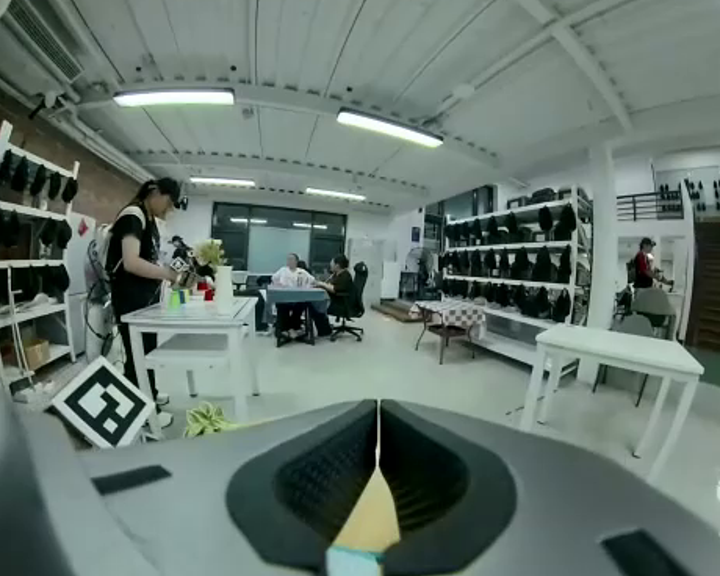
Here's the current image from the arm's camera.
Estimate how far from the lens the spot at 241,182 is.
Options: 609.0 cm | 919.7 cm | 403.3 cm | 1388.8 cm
403.3 cm
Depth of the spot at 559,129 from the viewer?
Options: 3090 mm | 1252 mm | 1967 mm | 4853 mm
1967 mm
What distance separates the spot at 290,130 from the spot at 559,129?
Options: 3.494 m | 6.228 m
3.494 m
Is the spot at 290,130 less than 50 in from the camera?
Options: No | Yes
No
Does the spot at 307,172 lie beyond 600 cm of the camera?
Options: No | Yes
No
